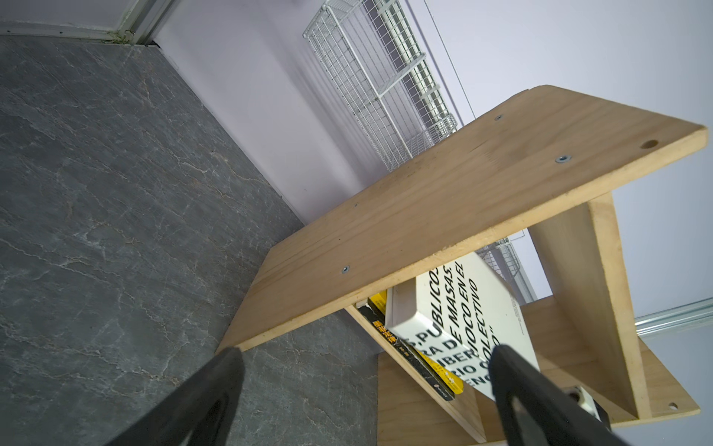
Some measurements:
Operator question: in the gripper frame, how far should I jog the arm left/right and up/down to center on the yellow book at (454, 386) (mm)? The gripper should go 122 mm right and 234 mm down.
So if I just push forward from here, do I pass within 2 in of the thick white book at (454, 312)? no
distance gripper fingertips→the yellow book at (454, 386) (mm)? The gap is 296 mm.
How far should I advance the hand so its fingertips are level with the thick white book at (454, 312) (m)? 0.119 m or so.
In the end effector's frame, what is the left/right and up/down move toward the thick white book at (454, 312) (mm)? Shift 93 mm right and 98 mm down.
